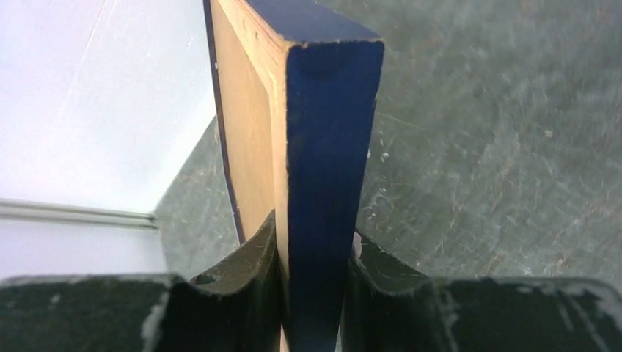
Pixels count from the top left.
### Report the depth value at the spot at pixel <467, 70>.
32.6 cm

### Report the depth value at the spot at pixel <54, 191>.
66.2 cm

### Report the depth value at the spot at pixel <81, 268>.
64.9 cm

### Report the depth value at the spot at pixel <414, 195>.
34.1 cm

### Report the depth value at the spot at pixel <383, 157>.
37.5 cm

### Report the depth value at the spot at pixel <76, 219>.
70.2 cm

